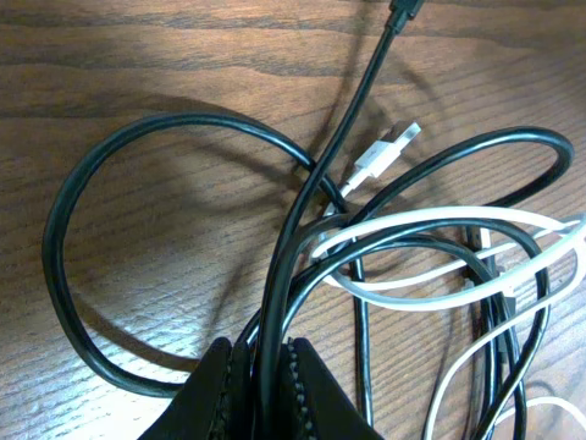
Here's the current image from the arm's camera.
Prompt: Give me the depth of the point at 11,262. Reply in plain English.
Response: It's 10.7 cm away.

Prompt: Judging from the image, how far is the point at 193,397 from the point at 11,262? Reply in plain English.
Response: roughly 7.8 cm

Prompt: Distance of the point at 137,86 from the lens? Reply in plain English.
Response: 12.3 cm or so.

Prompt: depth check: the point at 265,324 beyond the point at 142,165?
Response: no

